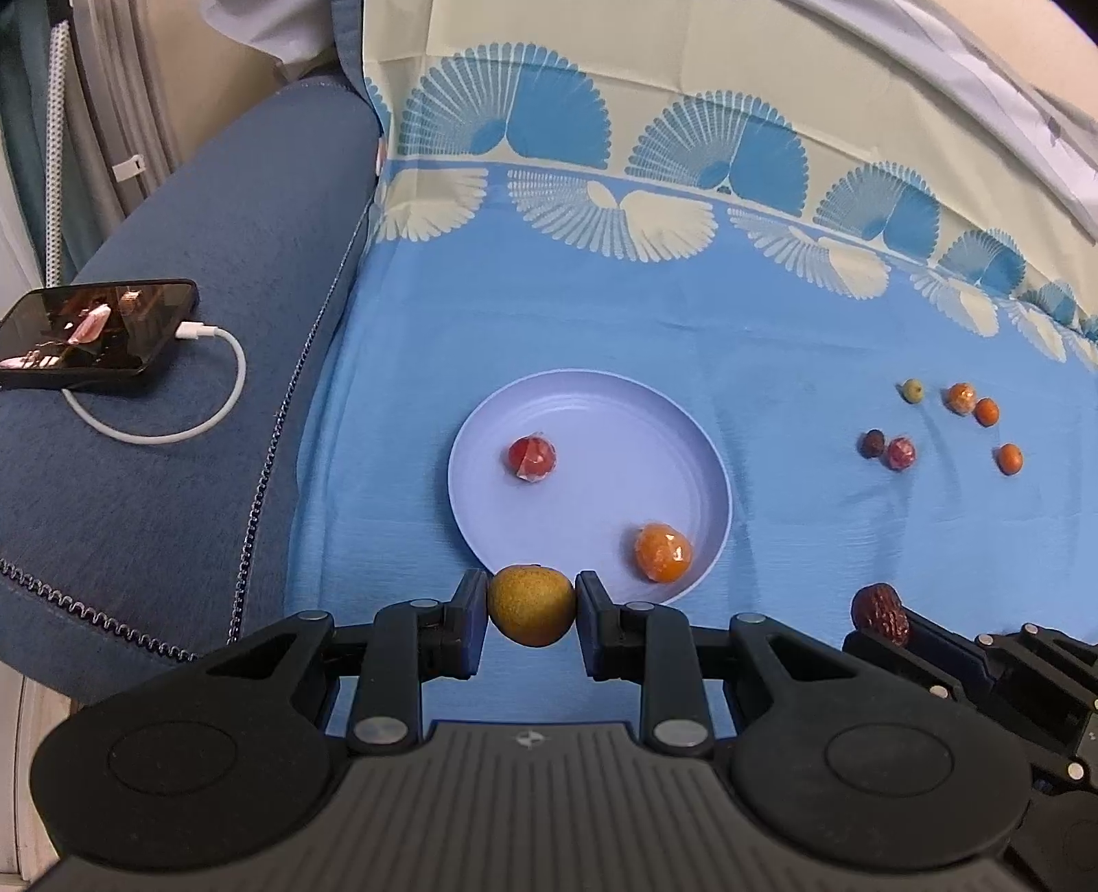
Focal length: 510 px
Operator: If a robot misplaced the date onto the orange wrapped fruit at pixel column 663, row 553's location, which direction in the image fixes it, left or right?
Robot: right
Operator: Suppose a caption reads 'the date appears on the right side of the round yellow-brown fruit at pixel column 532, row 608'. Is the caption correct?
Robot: yes
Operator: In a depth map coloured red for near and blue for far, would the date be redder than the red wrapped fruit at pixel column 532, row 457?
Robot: yes
